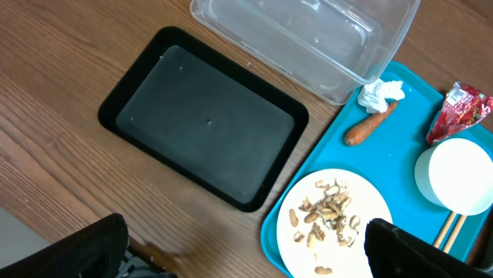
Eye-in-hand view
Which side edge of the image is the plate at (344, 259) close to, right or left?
Right.

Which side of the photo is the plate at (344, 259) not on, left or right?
Left.

